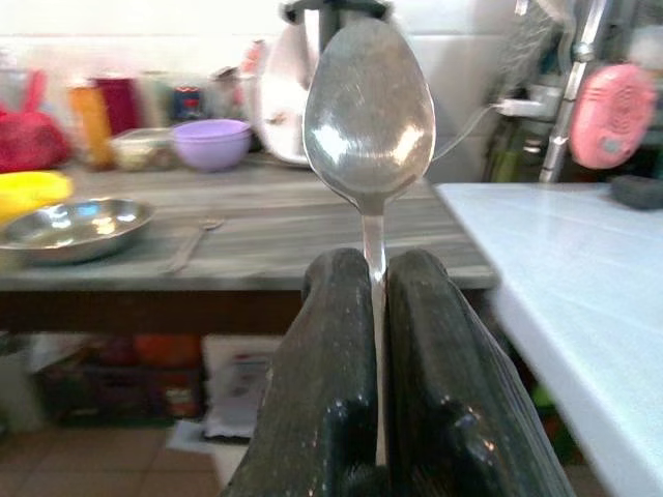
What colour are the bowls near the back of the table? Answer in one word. Purple
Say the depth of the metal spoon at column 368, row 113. Around 122 millimetres.
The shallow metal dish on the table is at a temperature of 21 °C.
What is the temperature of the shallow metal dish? The shallow metal dish is at 21 °C.
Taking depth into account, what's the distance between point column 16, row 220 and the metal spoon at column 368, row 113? Around 512 millimetres.
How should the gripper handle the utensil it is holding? Keep a firm, steady grip on the thin handle so it doesn't twist or slip.
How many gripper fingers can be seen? Two fingers.
